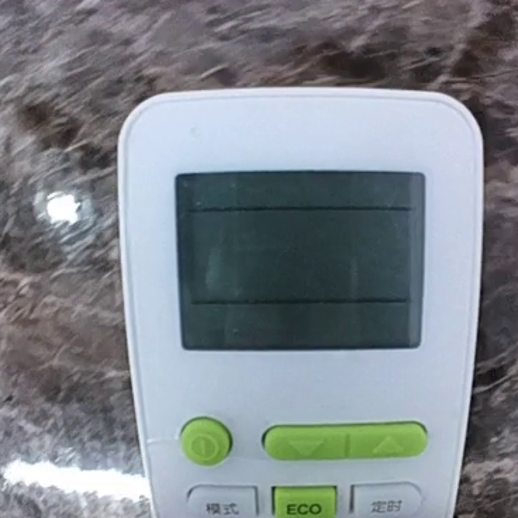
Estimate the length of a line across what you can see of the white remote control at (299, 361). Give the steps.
Actual size ≈ 5.5 cm
Endpoints: (131, 361), (473, 361)
Size in the image = 473 - 131 = 342 px
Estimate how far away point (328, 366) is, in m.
0.073
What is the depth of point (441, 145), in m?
0.066
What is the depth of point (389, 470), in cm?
7.8
